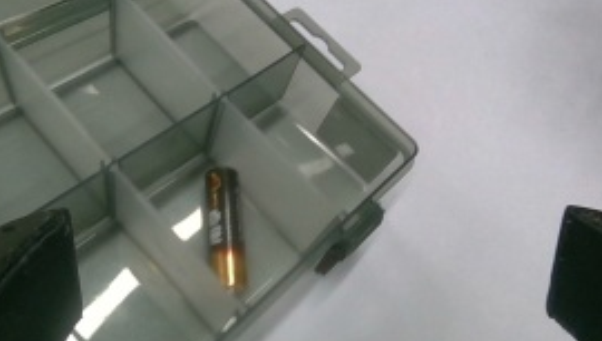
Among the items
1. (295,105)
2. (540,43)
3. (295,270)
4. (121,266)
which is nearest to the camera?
(295,270)

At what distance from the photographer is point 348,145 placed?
8.65 inches

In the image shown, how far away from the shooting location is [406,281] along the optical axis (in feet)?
0.699

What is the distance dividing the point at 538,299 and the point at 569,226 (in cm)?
16.8

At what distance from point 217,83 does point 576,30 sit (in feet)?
0.872

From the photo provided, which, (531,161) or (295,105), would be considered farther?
(531,161)

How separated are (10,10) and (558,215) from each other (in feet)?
0.942

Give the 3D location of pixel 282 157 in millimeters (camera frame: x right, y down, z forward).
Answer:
(-7, -5, 172)

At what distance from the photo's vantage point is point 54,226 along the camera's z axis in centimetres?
7.9

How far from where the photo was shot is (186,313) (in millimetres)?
175

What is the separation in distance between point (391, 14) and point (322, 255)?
175mm

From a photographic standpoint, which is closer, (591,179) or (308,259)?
(308,259)

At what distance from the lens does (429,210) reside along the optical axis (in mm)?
235

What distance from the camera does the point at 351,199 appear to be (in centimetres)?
22.2

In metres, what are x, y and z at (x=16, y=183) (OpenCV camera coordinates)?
(-0.108, 0.005, 0.176)

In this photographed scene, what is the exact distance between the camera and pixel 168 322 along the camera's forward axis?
0.171m

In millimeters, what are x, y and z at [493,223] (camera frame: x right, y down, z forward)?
(94, 27, 245)

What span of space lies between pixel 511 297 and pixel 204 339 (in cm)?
14.4

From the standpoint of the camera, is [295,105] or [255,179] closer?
[255,179]

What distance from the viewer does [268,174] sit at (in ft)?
0.602

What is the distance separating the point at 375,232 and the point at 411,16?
149mm

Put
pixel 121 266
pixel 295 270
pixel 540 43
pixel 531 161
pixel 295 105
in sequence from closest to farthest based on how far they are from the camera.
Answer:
pixel 295 270 < pixel 121 266 < pixel 295 105 < pixel 531 161 < pixel 540 43

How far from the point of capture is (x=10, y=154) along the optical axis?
0.180 metres
